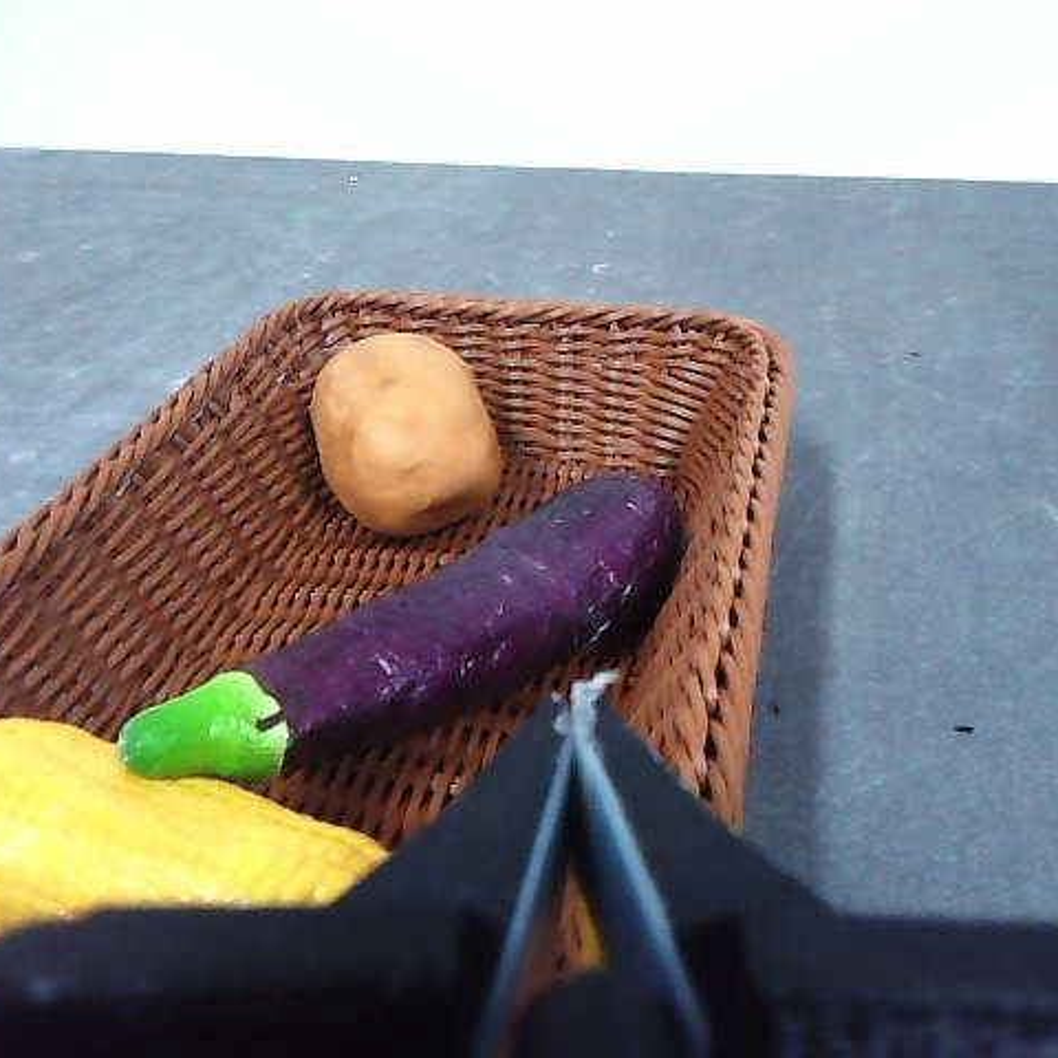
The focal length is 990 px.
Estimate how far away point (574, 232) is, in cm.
62.0
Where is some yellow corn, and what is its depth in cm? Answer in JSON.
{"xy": [87, 825], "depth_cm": 19.0}
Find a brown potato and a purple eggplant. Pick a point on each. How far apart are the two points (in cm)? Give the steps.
Brown potato: pixel (408, 435), depth ≈ 29.9 cm
Purple eggplant: pixel (457, 627), depth ≈ 24.3 cm
Difference in the image plane ≈ 5.7 cm
Depth difference = 29.9 - 24.3 = 5.6 cm
Distance = √(difference in the image plane² + depth difference²) = √(5.7² + 5.6²) = 8.0 cm
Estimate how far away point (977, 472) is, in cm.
38.9
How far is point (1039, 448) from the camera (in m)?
0.401
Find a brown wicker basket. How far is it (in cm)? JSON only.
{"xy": [126, 532], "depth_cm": 28.2}
